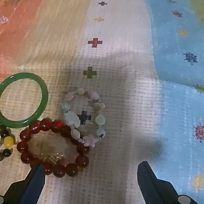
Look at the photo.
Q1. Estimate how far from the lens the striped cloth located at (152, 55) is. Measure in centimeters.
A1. It's 23.3 cm away.

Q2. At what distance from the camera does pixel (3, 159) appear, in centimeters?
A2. Its depth is about 16.4 cm.

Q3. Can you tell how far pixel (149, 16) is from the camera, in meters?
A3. I'd estimate 0.278 m.

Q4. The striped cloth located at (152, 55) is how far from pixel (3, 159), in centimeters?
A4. My estimate is 22.7 cm.

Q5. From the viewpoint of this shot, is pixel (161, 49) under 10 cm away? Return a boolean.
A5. False

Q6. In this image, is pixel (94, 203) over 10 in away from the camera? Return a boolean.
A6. False

